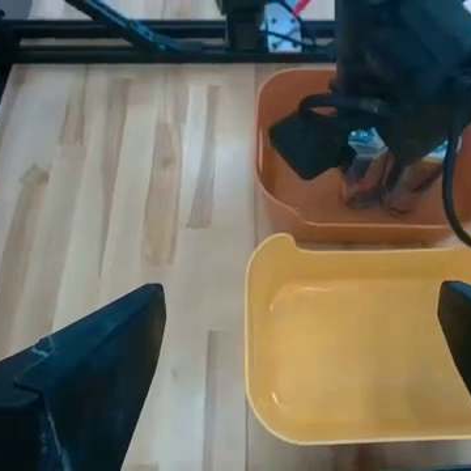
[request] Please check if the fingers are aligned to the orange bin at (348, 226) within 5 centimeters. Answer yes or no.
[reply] no
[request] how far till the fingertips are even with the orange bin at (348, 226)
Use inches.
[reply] 12.7 inches
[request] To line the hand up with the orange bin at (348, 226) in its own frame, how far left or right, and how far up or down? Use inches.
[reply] right 2.7 inches and down 3.6 inches
